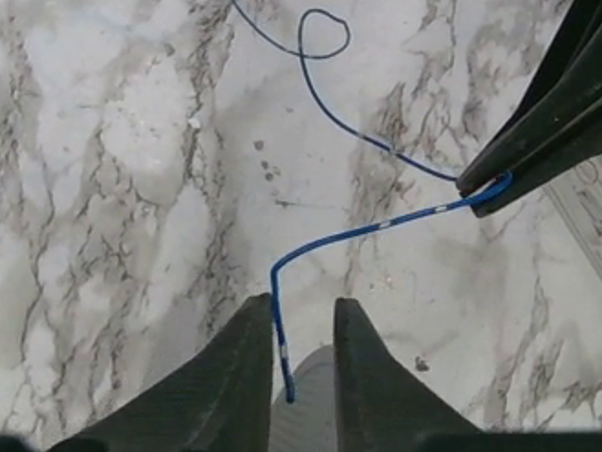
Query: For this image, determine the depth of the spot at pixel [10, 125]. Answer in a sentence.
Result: The camera sees the spot at pixel [10, 125] at a depth of 37.4 cm.
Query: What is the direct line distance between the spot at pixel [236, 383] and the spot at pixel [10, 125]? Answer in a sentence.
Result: The distance separating the spot at pixel [236, 383] and the spot at pixel [10, 125] is roughly 31.9 cm.
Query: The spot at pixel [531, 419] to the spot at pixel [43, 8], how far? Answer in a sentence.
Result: Taking depth into account, the spot at pixel [531, 419] and the spot at pixel [43, 8] are 36.3 cm apart.
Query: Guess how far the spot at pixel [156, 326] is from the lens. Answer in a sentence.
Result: The spot at pixel [156, 326] appears at a camera distance of 37.5 cm.
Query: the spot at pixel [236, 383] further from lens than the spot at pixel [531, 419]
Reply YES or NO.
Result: NO
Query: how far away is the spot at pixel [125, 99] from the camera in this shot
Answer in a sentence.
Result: Judging by eye, the spot at pixel [125, 99] is 39.3 cm from the camera.
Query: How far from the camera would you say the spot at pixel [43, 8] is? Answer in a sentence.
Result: The spot at pixel [43, 8] sits 39.1 cm from the camera.
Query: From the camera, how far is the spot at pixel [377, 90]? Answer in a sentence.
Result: Measured from the camera, the spot at pixel [377, 90] is 43.7 cm away.
